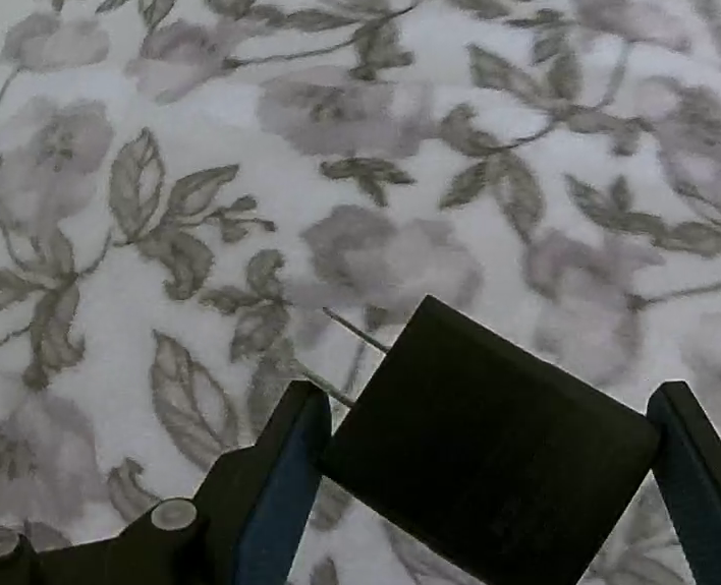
**Question:** How far is the floral bedspread at pixel column 242, row 64 from me, looking through this camera, in centimeters? Reply in plain English.
**Answer:** The depth is 27.4 centimetres.

**Question:** Can you see whether the black plug adapter at pixel column 487, row 456 or point column 85, row 473 is farther from the camera? Reply in plain English.
**Answer:** Point column 85, row 473, it's more distant.

**Question:** the depth at point column 30, row 84, in centimeters? Reply in plain English.
**Answer:** I'd say 27.0 centimetres.

**Question:** Which is farther out, point column 629, row 164 or point column 20, row 523? Reply in plain English.
**Answer:** That would be point column 629, row 164.

**Question:** Tell me the distance from the viewpoint to point column 645, row 434. Answer in centimeters. Reply in plain English.
**Answer:** It's roughly 9.7 centimetres from the lens.

